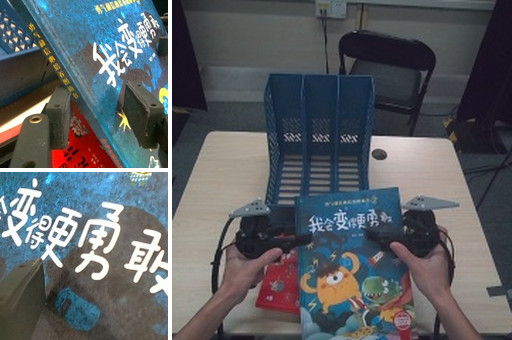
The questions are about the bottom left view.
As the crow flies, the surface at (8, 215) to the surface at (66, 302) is 8.8 centimetres.
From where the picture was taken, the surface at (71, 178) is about 12.7 centimetres away.
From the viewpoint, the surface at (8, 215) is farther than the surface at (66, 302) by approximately 6.2 centimetres.
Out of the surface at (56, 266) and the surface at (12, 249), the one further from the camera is the surface at (12, 249).
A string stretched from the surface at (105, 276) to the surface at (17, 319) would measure 3.4 centimetres.
